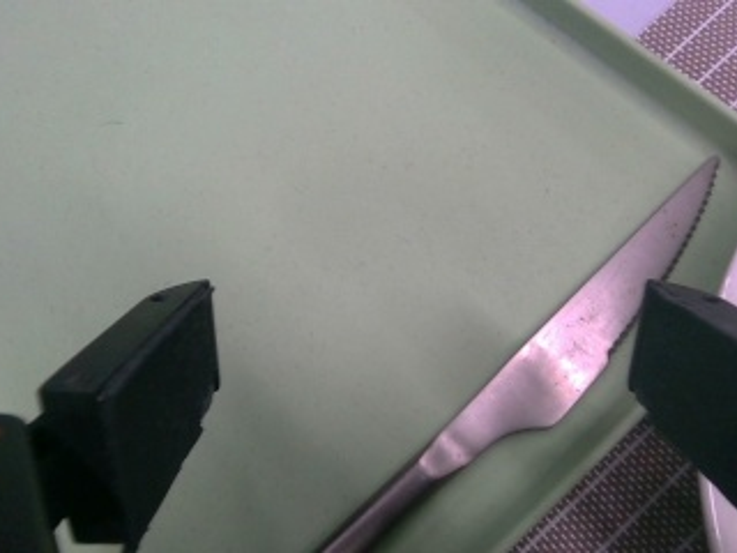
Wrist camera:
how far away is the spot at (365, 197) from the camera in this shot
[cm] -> 16.7 centimeters
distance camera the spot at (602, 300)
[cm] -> 14.7 centimeters
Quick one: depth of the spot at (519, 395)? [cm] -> 14.5 centimeters
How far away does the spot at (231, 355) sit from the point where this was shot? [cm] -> 16.1 centimeters
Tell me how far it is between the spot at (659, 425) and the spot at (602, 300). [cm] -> 6.5 centimeters
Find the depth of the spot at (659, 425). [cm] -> 8.8 centimeters
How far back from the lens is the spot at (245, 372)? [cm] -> 15.9 centimeters
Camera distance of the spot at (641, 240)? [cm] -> 14.9 centimeters
